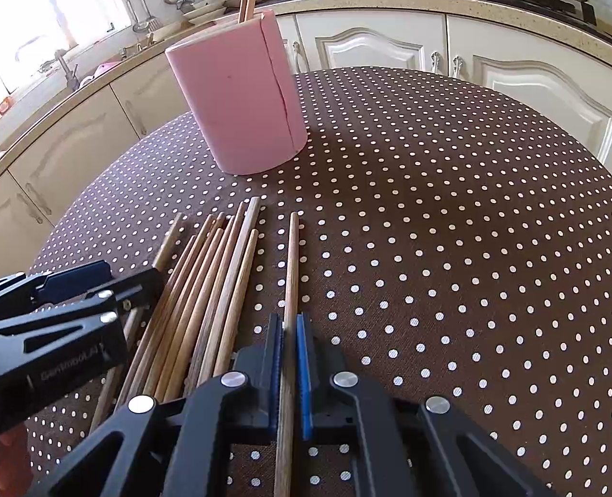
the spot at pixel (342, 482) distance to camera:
8.7 centimetres
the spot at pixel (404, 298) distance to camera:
13.2 centimetres
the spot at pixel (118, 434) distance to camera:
5.1 centimetres
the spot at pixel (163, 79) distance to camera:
80.2 centimetres
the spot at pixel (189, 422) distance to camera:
5.9 centimetres
